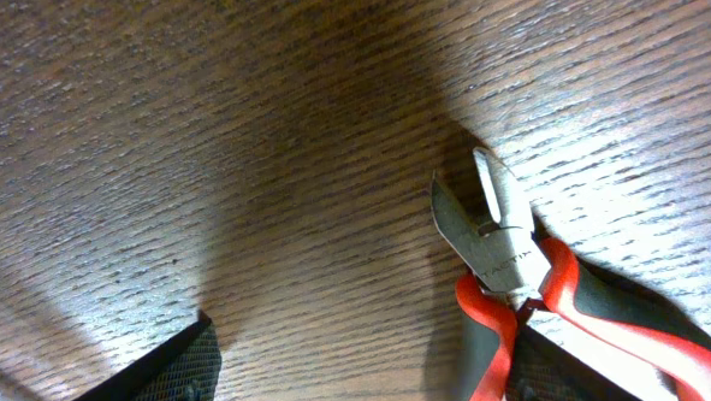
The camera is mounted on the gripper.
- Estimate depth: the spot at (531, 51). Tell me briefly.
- 6.4 centimetres, roughly.
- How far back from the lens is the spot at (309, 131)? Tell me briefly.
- It's about 7.1 centimetres away.
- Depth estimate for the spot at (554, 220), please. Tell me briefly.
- Close to 8.1 centimetres.
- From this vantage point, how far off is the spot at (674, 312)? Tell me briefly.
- Close to 9.3 centimetres.
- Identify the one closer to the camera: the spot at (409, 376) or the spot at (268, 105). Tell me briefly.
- The spot at (268, 105) is closest.
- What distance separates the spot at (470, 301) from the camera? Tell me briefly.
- It's 8.2 centimetres away.
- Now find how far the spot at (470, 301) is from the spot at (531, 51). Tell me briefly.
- They're about 4.9 centimetres apart.
